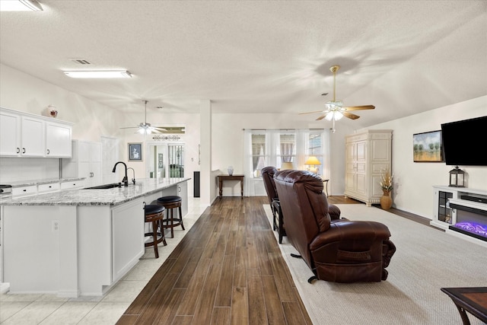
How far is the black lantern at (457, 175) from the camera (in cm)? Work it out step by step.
Edges: (457, 165), (457, 187)
Physical size ≈ 39.0 cm
Apparent size = 187 − 165 = 22 px
Focal length ≈ 210 px
Depth = focal length × physical size ÷ apparent size = 210 × 39.0 ÷ 22 = 372.3 cm
